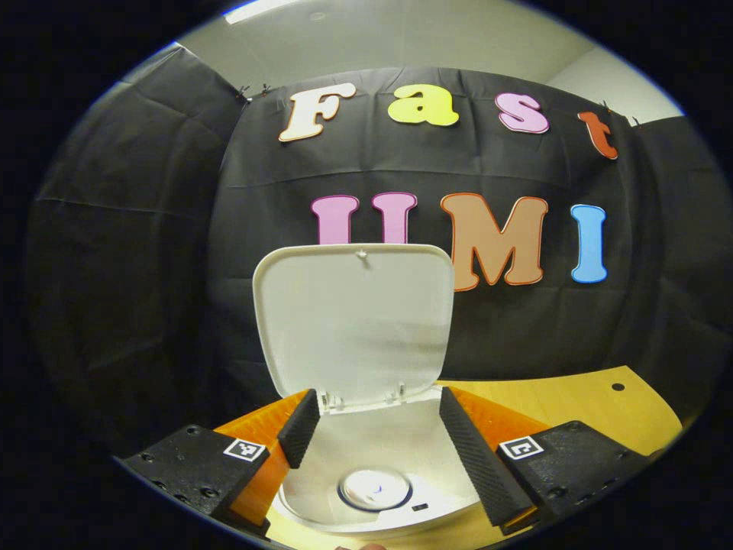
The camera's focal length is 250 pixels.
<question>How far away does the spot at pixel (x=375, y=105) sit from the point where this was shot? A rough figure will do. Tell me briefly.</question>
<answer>About 24 inches.</answer>
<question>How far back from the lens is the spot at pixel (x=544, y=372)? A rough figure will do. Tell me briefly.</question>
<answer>Looks like 24 inches.</answer>
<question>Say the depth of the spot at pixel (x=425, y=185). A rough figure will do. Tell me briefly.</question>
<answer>It's 24 inches away.</answer>
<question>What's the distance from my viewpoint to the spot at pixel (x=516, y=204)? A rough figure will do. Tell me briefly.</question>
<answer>Estimated at 22 inches.</answer>
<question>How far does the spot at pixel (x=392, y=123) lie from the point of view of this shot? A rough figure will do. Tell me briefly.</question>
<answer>It's 24 inches away.</answer>
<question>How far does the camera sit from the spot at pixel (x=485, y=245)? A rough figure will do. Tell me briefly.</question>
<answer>Around 23 inches.</answer>
